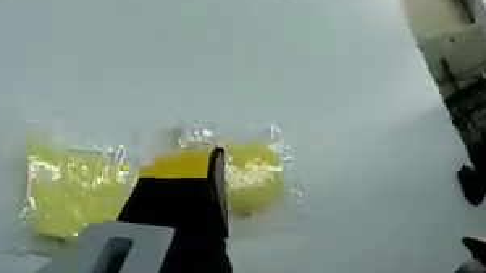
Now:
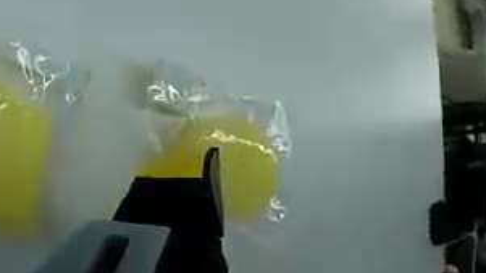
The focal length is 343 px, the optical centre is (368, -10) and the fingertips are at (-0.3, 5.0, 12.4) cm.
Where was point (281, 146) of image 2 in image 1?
[288, 156]
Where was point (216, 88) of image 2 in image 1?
[233, 127]
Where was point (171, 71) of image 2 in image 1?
[192, 123]
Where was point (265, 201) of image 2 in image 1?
[284, 200]
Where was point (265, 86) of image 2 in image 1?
[268, 114]
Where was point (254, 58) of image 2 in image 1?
[250, 99]
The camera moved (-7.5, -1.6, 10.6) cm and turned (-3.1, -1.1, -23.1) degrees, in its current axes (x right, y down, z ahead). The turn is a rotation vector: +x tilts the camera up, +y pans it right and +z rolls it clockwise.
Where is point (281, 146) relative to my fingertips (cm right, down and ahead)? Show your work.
Match in image 1: (288, 156)
Lens distortion: large, but it mostly cancels out here
Without the rotation = (288, 156) rotated by (3.1, 1.1, 23.1) degrees = (243, 92)
Shift in y = 92 - 146 = -54 px
Pixels from centre = 92 - (-10) = 102 px
Depth = (focal length × move down - pixels from centre × move ahead) / shift = (343 × (-1.6) - 102 × 10.6) / (-54) = (-548.8 - 1081.2) / (-54) = -1630 / (-54) = 30.2 cm
Right of the camera ≈ -8.4 cm
Down from the camera ≈ 15.2 cm
From the fingertips = (right, down, depth) - fingertips = (-8.4, 15.2, 30.2) - (-0.3, 5.0, 12.4) = (-8.1, 10.2, 17.8) cm
Between the fingers? no
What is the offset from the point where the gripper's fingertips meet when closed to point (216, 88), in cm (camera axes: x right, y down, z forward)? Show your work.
Match in image 1: (233, 127)
Lens distortion: large, but it mostly cancels out here
Without the rotation = (233, 127) rotated by (3.1, 1.1, 23.1) degrees = (204, 45)
Shift in y = 45 - 88 = -43 px
Pixels from centre = 45 - (-10) = 55 px
Depth = (focal length × move down - pixels from centre × move ahead) / shift = (343 × (-1.6) - 55 × 10.6) / (-43) = (-548.8 - 583) / (-43) = -1131.8 / (-43) = 26.3 cm
Right of the camera ≈ -12.9 cm
Down from the camera ≈ 8.3 cm
From the fingertips = (right, down, depth) - fingertips = (-12.9, 8.3, 26.3) - (-0.3, 5.0, 12.4) = (-12.6, 3.3, 13.9) cm
Between the fingers? no
